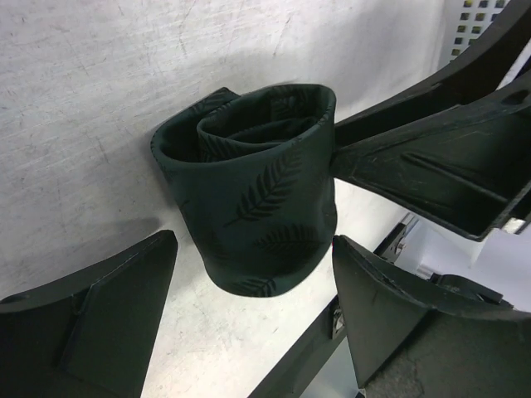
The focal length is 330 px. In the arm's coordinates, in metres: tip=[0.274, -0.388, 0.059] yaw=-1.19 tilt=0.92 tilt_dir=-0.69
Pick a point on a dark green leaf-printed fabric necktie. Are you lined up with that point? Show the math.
Dark green leaf-printed fabric necktie: pixel (244, 161)
Where the gripper would land if lowered straight down: (252, 240)
Error right in the image ≈ -0.013 m
Error up in the image ≈ 0.045 m
Image right, in the arm's axes = (cos(yaw), sin(yaw)) = (cos(-1.19), sin(-1.19)) = (0.372, -0.928)
Image up, in the arm's axes = (-sin(yaw), cos(yaw)) = (0.928, 0.372)
Move = error right · image right + error up · image up = -0.013 · (0.372, -0.928) + 0.045 · (0.928, 0.372) = (0.037, 0.029) m
Goal = tip + move = (0.274, -0.388) + (0.037, 0.029) = (0.311, -0.359) m
Length of the move = √(0.037² + 0.029²) = 0.047 m
Lined up (within 0.02 m)? 0.047 ≥ 0.02, so no
